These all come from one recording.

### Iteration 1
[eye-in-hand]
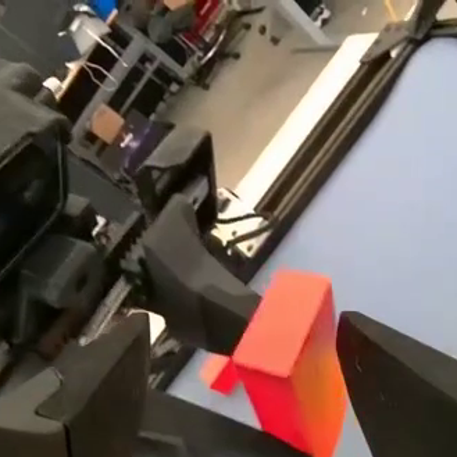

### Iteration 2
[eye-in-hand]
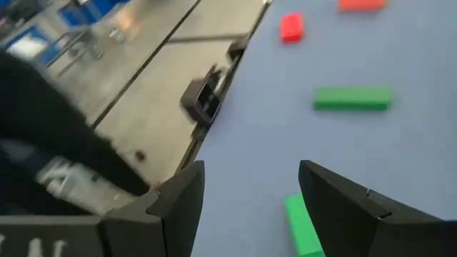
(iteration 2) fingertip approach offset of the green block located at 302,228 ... 51 millimetres
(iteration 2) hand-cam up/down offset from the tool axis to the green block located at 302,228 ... 85 millimetres down

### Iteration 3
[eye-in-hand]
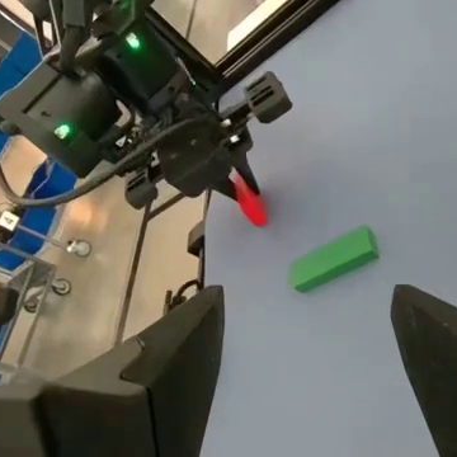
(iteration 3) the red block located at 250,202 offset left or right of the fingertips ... 29 millimetres left
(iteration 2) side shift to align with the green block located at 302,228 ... 49 millimetres right
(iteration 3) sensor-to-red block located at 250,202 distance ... 429 millimetres
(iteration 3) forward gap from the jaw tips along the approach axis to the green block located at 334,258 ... 202 millimetres
